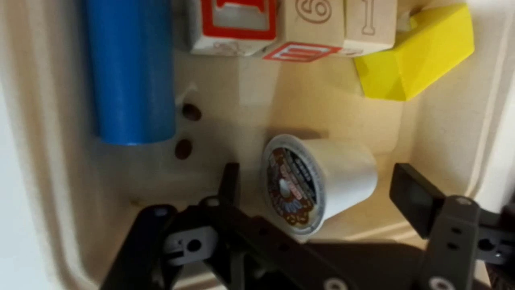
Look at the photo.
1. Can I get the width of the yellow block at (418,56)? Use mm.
Just about 33 mm.
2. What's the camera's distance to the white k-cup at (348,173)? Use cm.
It's 13.5 cm away.
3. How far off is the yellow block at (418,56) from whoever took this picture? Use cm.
About 15.4 cm from the camera.
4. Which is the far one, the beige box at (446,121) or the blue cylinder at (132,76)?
The beige box sits farther back.
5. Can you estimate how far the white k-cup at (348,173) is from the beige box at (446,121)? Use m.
Close to 0.111 m.
